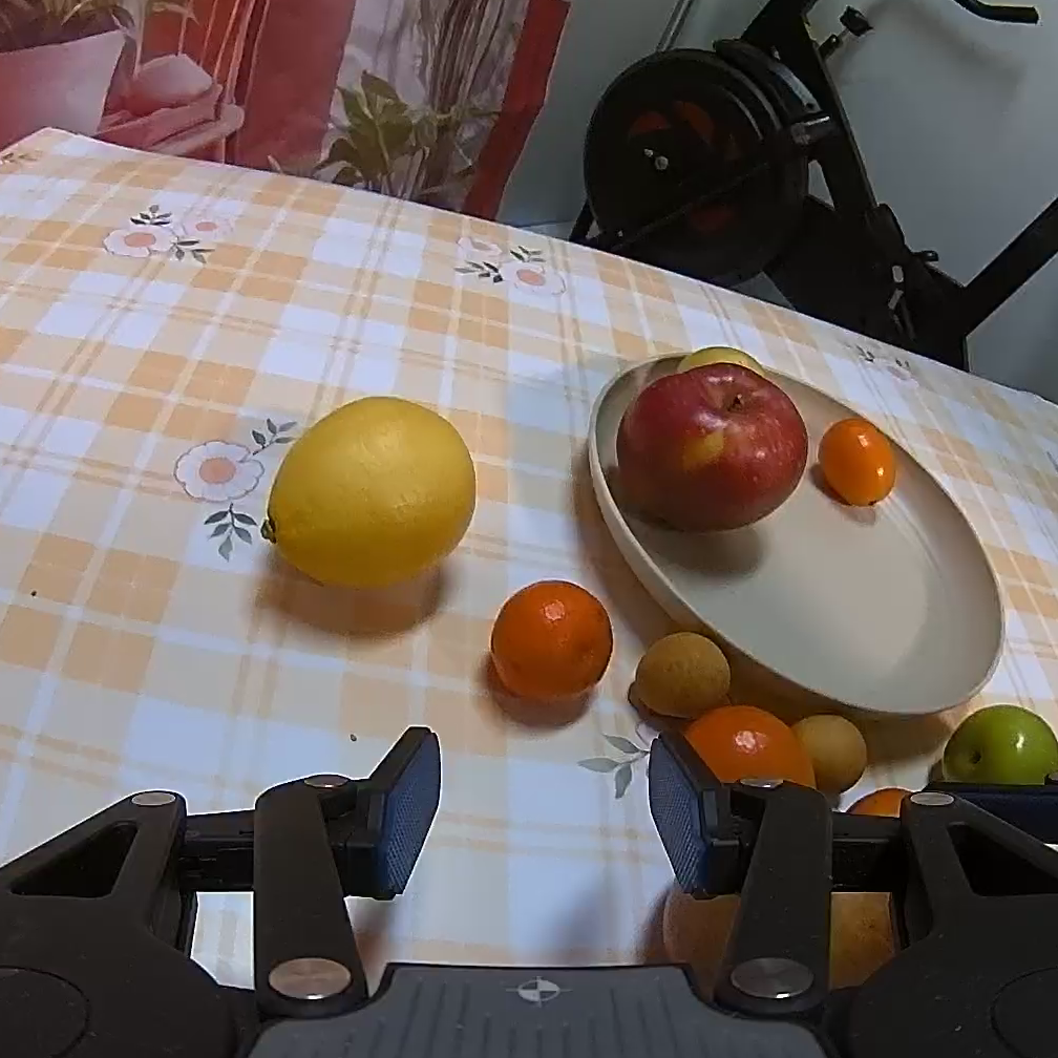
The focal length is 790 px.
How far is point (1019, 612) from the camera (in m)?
0.351
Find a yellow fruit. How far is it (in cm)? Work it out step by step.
Position in the image: (373, 498)
Opposite edges: (285, 558), (458, 434)
Apparent span = √((458 − 285)² + (558 − 434)²) = 213 px
True span ≈ 6.1 cm
Depth = focal length × true span / apparent span = 790 × 6.1 / 213 = 22.6 cm
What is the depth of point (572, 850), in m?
0.205
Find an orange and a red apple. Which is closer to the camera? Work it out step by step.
Orange: pixel (553, 639), depth ≈ 21.6 cm
Red apple: pixel (711, 450), depth ≈ 26.2 cm
Depths: 21.6 < 26.2
Closer to the camera: orange
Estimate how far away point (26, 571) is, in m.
0.204
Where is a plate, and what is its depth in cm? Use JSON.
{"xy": [880, 611], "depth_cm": 30.9}
